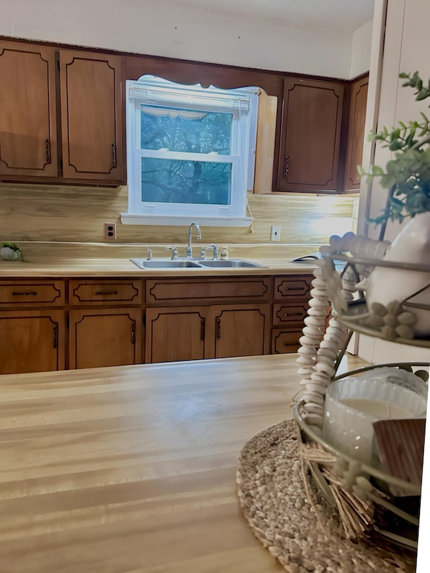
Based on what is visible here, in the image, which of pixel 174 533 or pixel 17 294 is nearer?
pixel 174 533

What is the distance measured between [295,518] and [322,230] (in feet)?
11.1

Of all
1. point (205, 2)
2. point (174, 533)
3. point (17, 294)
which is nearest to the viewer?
point (174, 533)

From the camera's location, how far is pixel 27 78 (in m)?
2.66

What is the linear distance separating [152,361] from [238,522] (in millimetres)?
2264

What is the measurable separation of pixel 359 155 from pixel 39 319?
2.37 metres

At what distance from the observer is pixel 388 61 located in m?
0.99

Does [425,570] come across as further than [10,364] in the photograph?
No

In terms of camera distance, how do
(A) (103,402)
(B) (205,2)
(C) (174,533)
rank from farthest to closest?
(B) (205,2) > (A) (103,402) > (C) (174,533)

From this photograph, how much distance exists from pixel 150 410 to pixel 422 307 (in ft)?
1.86

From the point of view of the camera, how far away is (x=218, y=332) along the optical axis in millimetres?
2910

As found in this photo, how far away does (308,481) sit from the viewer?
0.57 m

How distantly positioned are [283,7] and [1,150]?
2.02m

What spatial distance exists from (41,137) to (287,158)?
1614mm

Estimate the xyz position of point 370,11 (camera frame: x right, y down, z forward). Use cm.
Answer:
(104, -183, 306)

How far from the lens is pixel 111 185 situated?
2.97m

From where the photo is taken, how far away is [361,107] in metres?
3.21

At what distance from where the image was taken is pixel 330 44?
3340 mm

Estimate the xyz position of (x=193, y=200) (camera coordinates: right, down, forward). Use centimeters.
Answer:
(-17, -66, 354)

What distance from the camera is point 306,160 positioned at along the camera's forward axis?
328 centimetres

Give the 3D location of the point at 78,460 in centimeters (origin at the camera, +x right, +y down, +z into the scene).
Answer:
(-20, 26, 68)

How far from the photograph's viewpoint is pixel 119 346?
273 centimetres
